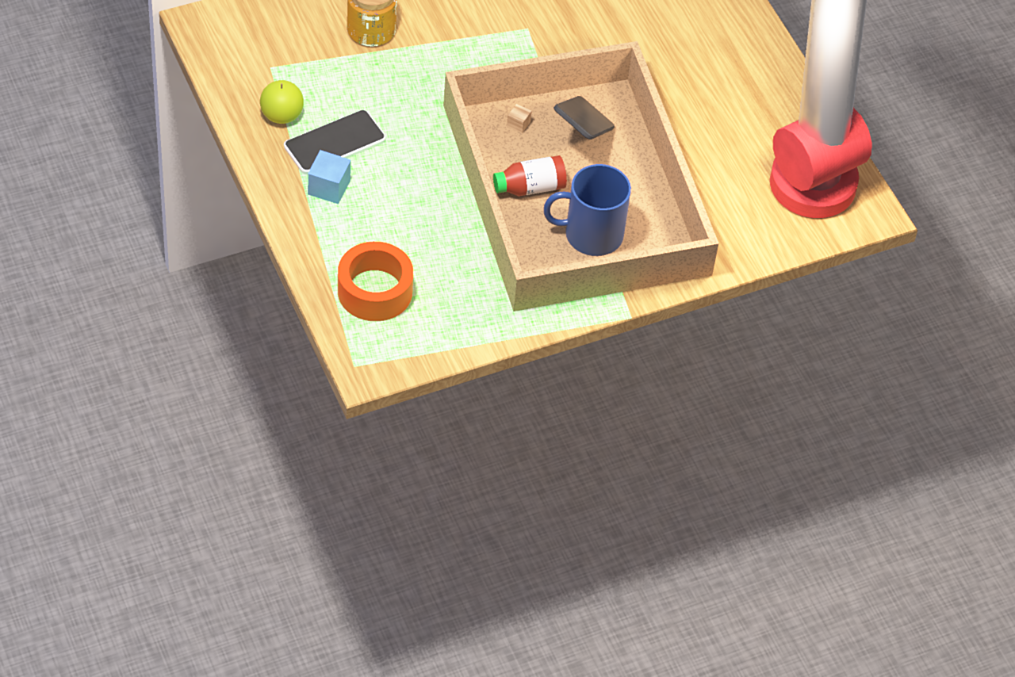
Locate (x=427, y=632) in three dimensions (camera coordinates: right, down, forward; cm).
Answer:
(-12.7, 46.7, 424.8)

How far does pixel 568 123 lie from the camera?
4033 mm

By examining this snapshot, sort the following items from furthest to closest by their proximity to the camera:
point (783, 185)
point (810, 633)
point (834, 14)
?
1. point (810, 633)
2. point (783, 185)
3. point (834, 14)

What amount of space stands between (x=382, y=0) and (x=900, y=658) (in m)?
1.33

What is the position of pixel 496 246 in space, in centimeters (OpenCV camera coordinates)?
(-1.5, -13.2, 384.9)

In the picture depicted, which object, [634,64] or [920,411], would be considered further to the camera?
[920,411]

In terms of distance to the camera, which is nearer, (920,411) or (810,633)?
(810,633)

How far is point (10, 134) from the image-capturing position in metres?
4.80

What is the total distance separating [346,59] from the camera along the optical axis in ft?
13.40

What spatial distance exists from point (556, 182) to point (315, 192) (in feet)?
1.16

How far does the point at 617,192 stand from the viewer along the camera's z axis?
152.67 inches

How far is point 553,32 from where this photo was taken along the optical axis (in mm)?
4146

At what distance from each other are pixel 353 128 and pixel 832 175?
28.11 inches

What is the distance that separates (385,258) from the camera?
150.42 inches

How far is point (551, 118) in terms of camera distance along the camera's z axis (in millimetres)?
4037

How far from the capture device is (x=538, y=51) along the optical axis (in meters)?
4.12

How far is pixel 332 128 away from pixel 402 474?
696 mm

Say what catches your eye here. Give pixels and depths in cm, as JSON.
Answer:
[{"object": "cube", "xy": [329, 177], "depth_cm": 388.2}]
